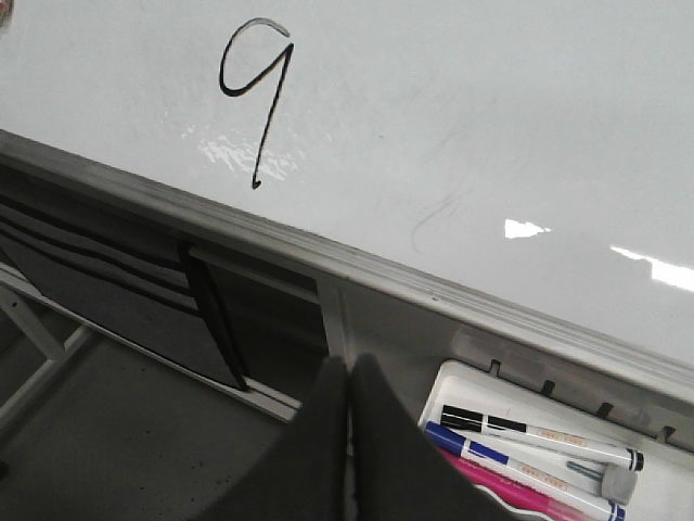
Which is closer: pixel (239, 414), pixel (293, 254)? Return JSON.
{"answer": "pixel (293, 254)"}

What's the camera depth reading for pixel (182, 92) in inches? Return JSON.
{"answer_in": 14.3}

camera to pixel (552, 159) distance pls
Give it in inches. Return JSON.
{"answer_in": 10.8}

